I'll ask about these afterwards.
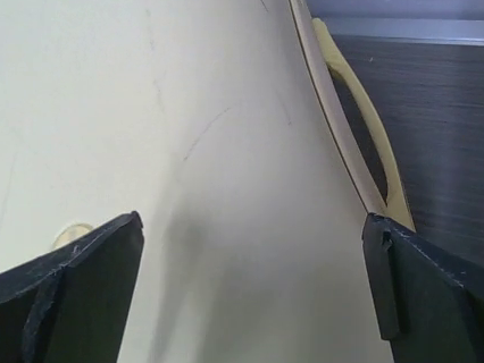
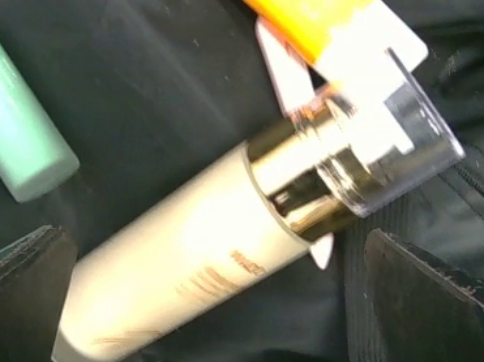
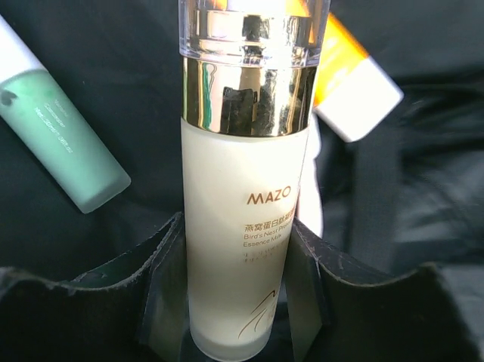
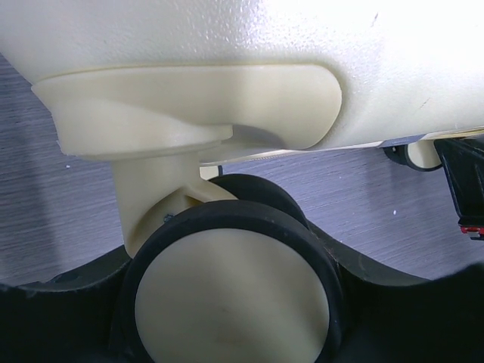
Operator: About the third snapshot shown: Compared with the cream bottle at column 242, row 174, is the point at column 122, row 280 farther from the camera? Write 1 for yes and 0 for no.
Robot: 0
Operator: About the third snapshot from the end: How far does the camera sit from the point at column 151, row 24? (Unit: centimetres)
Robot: 22.5 centimetres
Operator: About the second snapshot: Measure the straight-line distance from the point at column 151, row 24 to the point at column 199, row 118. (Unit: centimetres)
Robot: 4.6 centimetres
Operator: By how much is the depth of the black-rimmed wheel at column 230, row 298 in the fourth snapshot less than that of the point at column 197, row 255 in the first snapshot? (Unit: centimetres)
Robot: 9.3 centimetres
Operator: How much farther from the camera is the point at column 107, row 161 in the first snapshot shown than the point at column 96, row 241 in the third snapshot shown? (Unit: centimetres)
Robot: 3.3 centimetres
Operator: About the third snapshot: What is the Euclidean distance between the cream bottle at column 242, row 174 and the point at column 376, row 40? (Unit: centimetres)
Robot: 11.6 centimetres
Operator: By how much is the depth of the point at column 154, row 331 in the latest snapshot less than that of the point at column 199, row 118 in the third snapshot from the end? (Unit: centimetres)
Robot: 15.7 centimetres
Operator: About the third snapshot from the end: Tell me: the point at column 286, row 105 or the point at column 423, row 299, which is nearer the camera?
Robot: the point at column 423, row 299
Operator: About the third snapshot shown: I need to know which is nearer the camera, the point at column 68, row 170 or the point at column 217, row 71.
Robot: the point at column 217, row 71
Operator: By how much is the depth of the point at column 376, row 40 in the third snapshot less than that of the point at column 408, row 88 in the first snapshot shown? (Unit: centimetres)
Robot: 23.7 centimetres
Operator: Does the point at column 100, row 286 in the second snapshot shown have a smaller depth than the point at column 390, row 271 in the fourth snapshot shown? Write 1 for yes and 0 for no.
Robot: 0
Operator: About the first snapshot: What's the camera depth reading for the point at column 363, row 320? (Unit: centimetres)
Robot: 16.6 centimetres
